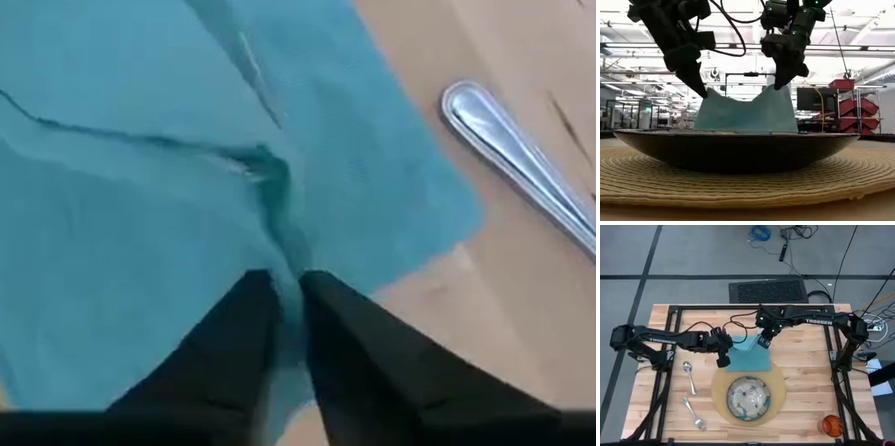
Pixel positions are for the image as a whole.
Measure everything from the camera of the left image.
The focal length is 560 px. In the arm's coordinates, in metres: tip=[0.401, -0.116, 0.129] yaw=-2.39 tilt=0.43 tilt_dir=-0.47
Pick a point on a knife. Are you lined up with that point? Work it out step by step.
Knife: at (578, 235)
Going straight down, the gripper lands at: (303, 252)
Gap right in the picture ≈ 0.109 m
Gap up in the picture ≈ 0.009 m
Picture right, in the arm's axes = (cos(yaw), sin(yaw)) = (cos(-2.39), sin(-2.39)) = (-0.731, -0.683)
Picture up, in the arm's axes = (-sin(yaw), cos(yaw)) = (0.683, -0.731)
Move = gap right · picture right + gap up · picture up = 0.109 · (-0.731, -0.683) + 0.009 · (0.683, -0.731) = (-0.074, -0.081) m
Goal = tip + move = (0.401, -0.116) + (-0.074, -0.081) = (0.327, -0.197) m
Length of the move = √((-0.074)² + (-0.081)²) = 0.110 m
Lined up (within 0.02 m)? 0.110 ≥ 0.02, so no
